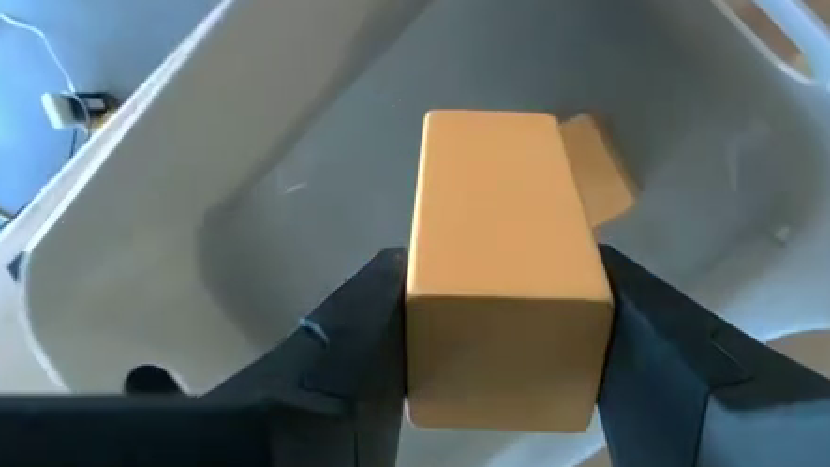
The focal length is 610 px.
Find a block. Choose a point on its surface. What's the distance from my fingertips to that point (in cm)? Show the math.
Where the fingertips would meet: pixel (497, 280), depth ≈ 11.0 cm
Block: pixel (508, 293), depth ≈ 8.6 cm
Forward = object depth - fingertip depth = 8.6 - 11.0 = -2.4 cm
Right of the fingertips ≈ -0.1 cm
Down from the fingertips ≈ -0.2 cm
Distance = √(forward² + right² + down²) = √((-2.4)² + (-0.1)² + (-0.2)²) = 2.4 cm
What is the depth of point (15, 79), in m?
1.47
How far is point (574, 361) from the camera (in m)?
0.09
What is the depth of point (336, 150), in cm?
22.2
